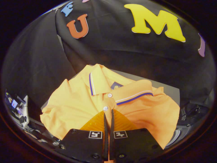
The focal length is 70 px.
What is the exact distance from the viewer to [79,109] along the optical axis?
0.148m

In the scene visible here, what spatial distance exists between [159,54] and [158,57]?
0.028 m

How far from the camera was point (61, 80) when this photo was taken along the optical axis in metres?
0.841

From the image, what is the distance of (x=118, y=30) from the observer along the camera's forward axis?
1.244 feet

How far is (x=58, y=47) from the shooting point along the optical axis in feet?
2.100

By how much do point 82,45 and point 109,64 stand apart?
373 millimetres

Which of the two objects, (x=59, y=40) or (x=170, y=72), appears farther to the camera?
(x=59, y=40)

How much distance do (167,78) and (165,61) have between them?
0.212 meters

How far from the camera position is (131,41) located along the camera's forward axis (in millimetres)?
415

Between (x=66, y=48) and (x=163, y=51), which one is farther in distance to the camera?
(x=66, y=48)

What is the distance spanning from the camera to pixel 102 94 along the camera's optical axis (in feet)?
0.556

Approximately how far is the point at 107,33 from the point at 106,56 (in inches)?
10.05

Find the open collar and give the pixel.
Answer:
[133,94]

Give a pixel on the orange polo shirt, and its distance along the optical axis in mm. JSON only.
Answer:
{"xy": [71, 106], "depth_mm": 155}

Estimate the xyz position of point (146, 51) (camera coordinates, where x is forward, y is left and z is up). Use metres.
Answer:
(0.418, -0.268, 0.246)

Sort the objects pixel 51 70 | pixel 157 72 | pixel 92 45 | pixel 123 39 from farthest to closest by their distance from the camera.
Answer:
1. pixel 51 70
2. pixel 92 45
3. pixel 157 72
4. pixel 123 39

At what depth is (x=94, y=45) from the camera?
0.576 m

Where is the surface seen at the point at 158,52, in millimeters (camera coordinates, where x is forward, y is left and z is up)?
(376, -343, 231)

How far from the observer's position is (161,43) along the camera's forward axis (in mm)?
304
